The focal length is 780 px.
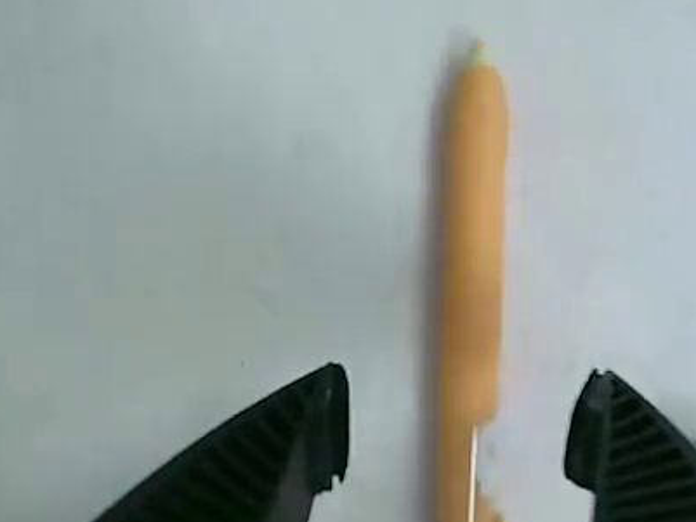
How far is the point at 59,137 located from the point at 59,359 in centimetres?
4.4

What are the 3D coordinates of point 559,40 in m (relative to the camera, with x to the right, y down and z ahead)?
(0.040, -0.042, 0.148)

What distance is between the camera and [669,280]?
14.8cm

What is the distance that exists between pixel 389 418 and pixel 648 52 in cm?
8.6

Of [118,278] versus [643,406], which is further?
[118,278]

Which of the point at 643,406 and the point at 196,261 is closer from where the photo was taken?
the point at 643,406

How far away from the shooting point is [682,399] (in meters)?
0.148

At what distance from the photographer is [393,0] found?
15.0 cm

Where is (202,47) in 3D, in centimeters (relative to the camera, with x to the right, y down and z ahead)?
(-2.8, -4.1, 15.4)

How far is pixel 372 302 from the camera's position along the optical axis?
0.153m

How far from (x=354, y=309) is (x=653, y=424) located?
63mm

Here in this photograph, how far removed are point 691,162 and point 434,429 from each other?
71 millimetres

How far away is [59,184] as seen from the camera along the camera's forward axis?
0.158 metres

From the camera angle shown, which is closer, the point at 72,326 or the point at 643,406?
the point at 643,406

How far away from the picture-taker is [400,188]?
0.152 meters

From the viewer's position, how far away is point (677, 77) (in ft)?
0.481

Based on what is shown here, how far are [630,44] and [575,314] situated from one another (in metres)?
0.053

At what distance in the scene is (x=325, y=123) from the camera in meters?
0.153

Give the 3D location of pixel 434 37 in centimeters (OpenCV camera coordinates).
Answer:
(1.7, -4.3, 15.0)

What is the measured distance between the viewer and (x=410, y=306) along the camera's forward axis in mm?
153
